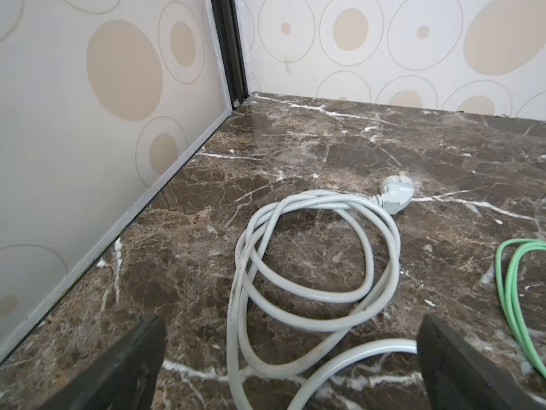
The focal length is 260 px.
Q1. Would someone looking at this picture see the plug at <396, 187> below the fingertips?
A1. No.

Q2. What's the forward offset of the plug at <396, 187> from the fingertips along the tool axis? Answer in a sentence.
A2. The approach-axis offset between the TCP and the plug at <396, 187> is 16.3 cm.

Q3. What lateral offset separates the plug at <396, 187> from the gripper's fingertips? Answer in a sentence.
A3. The lateral move that lines the hand up with the plug at <396, 187> is 10.8 cm right.

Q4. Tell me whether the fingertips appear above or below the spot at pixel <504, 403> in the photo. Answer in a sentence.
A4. The fingertips appear above the spot at pixel <504, 403> in the photo.

